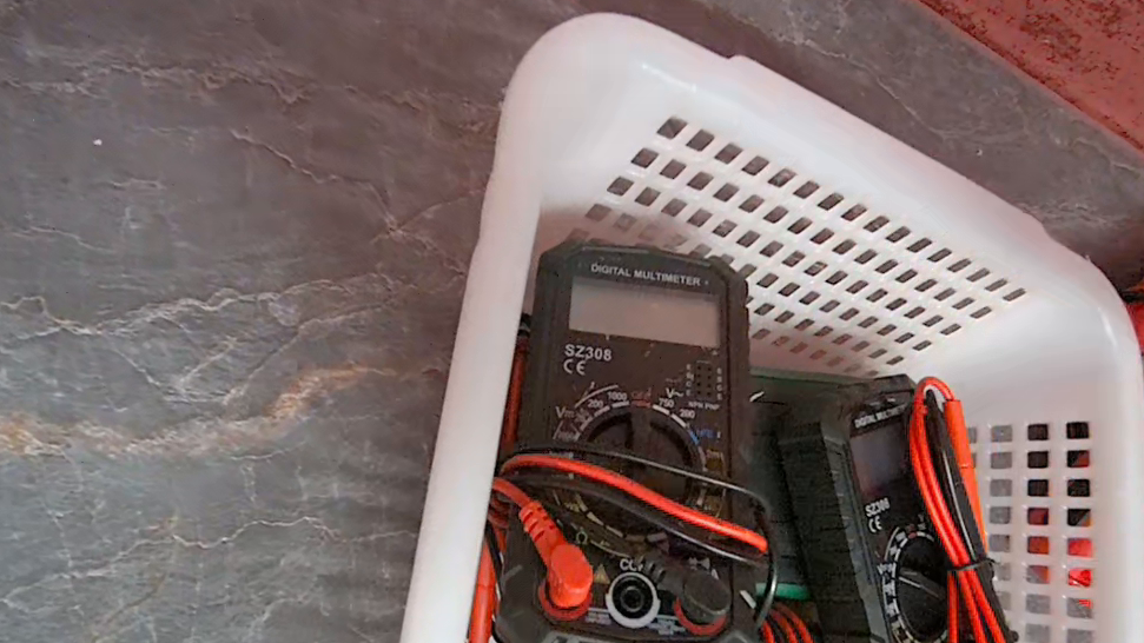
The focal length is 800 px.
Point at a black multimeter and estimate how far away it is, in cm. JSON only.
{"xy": [875, 565], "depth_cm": 26.9}
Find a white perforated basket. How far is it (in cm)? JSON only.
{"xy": [663, 143], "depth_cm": 23.1}
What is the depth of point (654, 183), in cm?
24.4
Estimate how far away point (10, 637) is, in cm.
21.5
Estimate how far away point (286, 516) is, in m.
0.251
